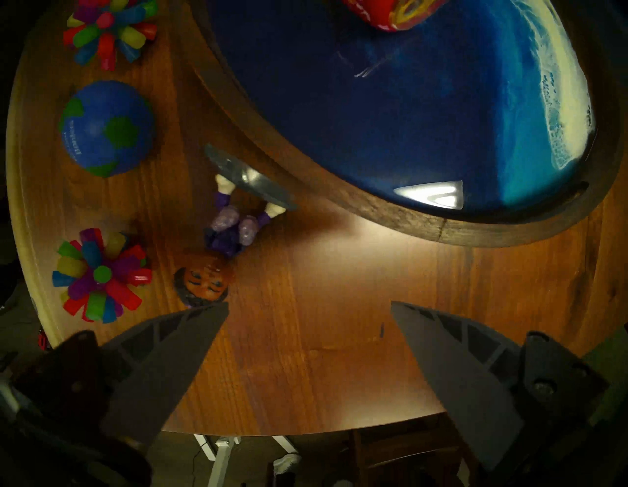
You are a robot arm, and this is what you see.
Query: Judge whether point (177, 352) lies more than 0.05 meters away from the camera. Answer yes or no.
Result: yes
